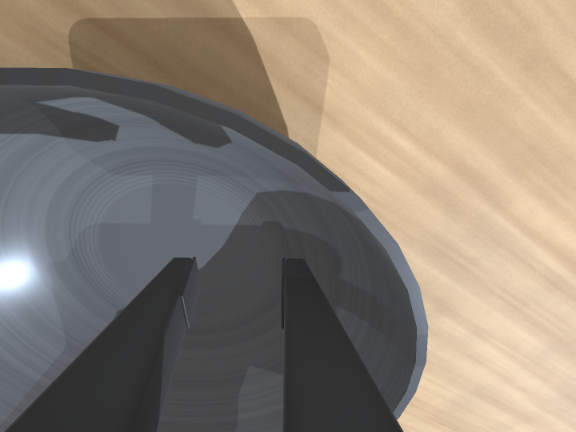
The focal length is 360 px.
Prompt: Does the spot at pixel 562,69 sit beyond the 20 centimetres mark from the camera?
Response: nope

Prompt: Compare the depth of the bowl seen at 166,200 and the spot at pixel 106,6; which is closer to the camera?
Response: the spot at pixel 106,6

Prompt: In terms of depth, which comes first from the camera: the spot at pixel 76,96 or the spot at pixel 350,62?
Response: the spot at pixel 76,96

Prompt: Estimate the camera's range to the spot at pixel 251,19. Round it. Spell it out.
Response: eleven centimetres

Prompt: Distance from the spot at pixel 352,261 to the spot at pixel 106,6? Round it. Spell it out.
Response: eleven centimetres

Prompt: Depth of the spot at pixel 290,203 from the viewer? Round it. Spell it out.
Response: thirteen centimetres

